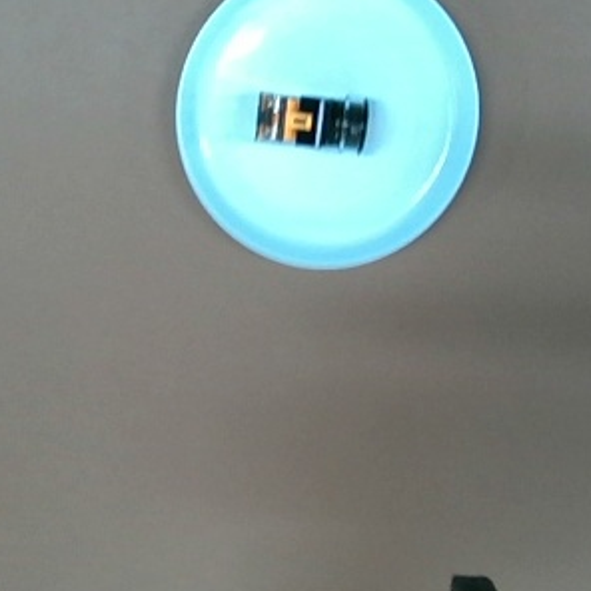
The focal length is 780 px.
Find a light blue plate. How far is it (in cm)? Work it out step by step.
Pixel: (340, 28)
Opposite edges: (176, 113), (478, 113)
Apparent size = 478 - 176 = 302 px
Actual size ≈ 18.5 cm
Depth = focal length * actual size / apparent size = 780 * 18.5 / 302 = 47.8 cm
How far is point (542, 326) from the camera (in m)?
0.525
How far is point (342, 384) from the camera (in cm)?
54.7
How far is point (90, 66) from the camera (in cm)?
49.1
